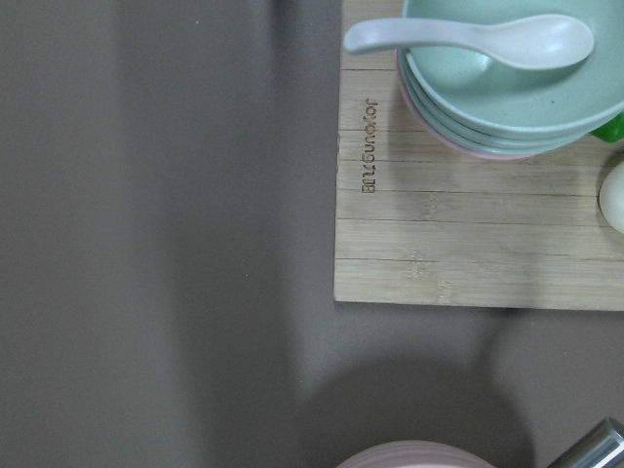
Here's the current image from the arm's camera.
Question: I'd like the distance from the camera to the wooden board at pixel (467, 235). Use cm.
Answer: 34.2

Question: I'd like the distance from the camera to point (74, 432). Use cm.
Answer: 38.0

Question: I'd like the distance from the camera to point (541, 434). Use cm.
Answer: 35.6

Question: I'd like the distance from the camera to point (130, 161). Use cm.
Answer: 36.5

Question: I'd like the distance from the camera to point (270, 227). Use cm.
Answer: 36.0

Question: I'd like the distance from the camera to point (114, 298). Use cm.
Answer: 37.1

